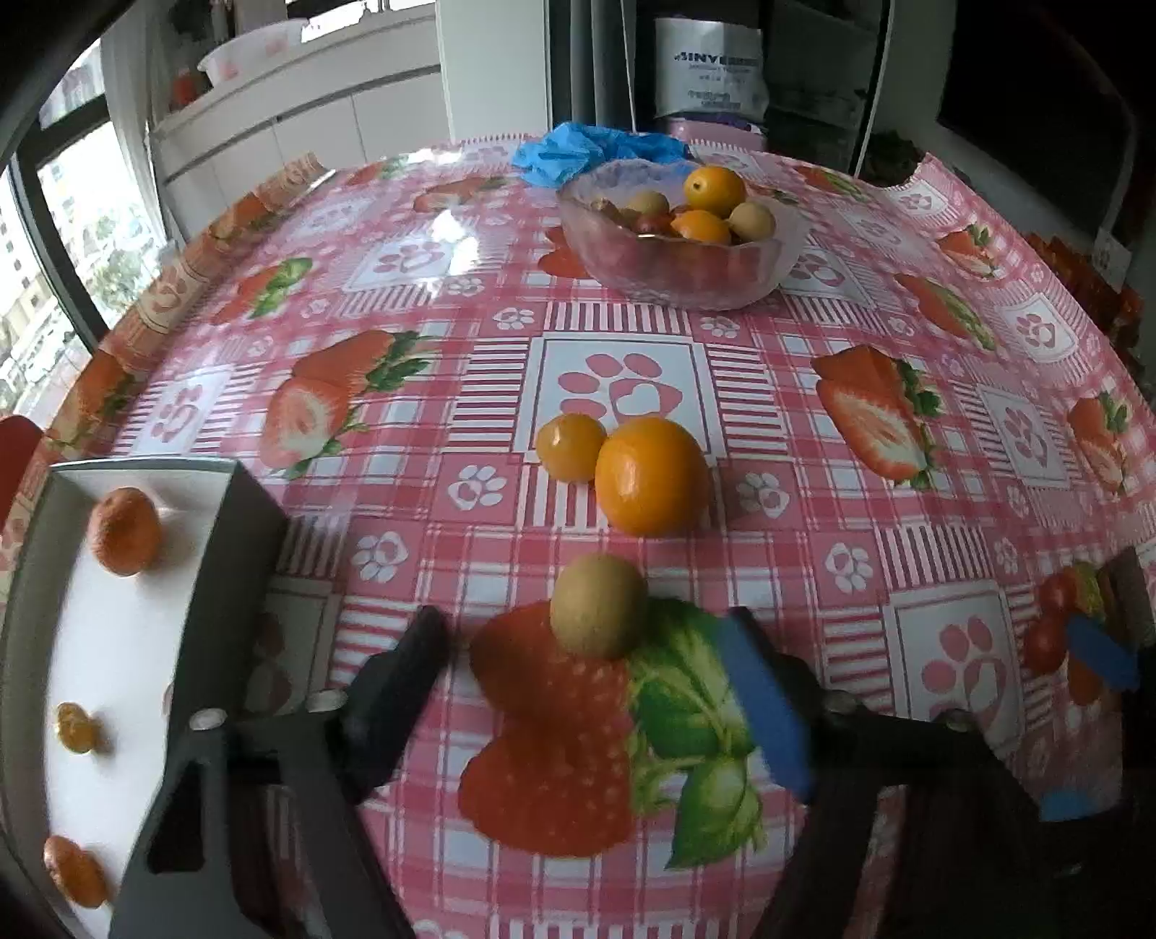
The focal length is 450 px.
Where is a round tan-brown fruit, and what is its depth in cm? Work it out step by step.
Position in the image: (600, 591)
Opposite edges: (591, 656), (604, 554)
Apparent span = sqrt((604 - 591)^2 + (656 - 554)^2) = 103 px
Real span ≈ 2.6 cm
Distance = focal length * real span / apparent span = 450 * 2.6 / 103 = 11.4 cm
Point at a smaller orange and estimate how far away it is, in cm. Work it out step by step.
Position in the image: (568, 445)
Opposite edges: (557, 479), (578, 413)
Apparent span = sqrt((578 - 557)^2 + (479 - 413)^2) = 69 px
Real span ≈ 2.2 cm
Distance = focal length * real span / apparent span = 450 * 2.2 / 69 = 14.3 cm
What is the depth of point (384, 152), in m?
0.908
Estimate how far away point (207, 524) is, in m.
0.135
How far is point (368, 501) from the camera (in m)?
0.144
